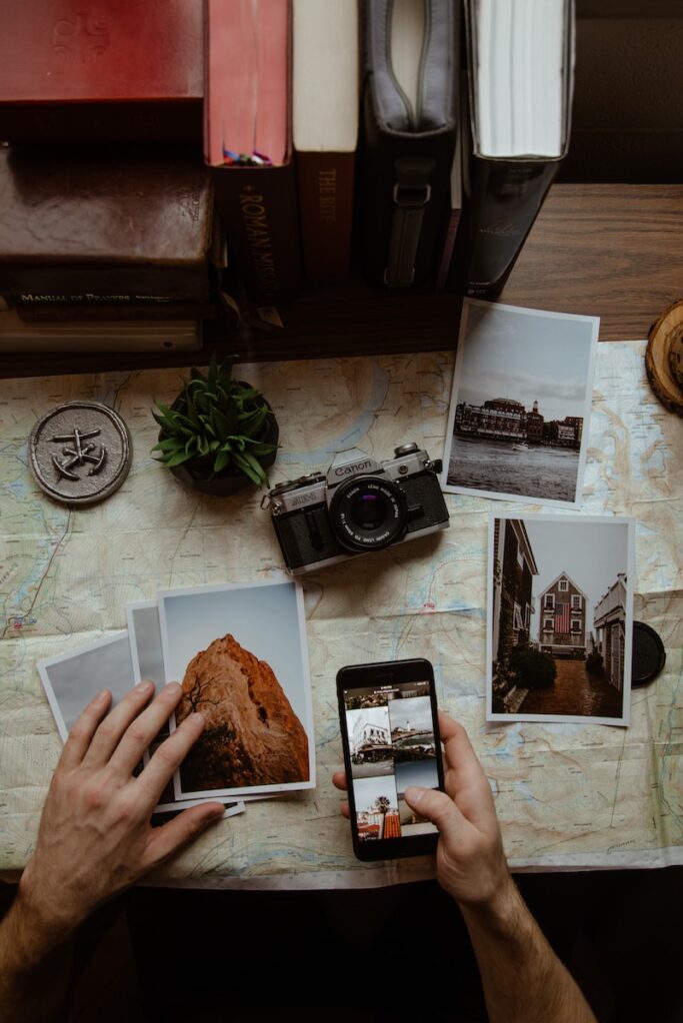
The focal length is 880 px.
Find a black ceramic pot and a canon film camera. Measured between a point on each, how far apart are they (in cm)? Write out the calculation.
Black ceramic pot: pixel (229, 475), depth ≈ 73.1 cm
Canon film camera: pixel (357, 508), depth ≈ 73.1 cm
Difference across the image ≈ 10.9 cm
Depth difference = 73.1 − 73.1 = 0.0 cm
Straight-line distance = √(difference across the image² + depth difference²) = √(10.9² + 0.0²) = 10.9 cm
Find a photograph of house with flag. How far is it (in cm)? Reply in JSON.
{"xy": [560, 619], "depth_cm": 76.0}
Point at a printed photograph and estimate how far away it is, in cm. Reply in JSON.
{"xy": [241, 685], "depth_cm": 74.8}
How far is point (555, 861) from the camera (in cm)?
73.2
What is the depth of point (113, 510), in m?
0.765
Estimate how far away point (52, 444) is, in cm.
76.4
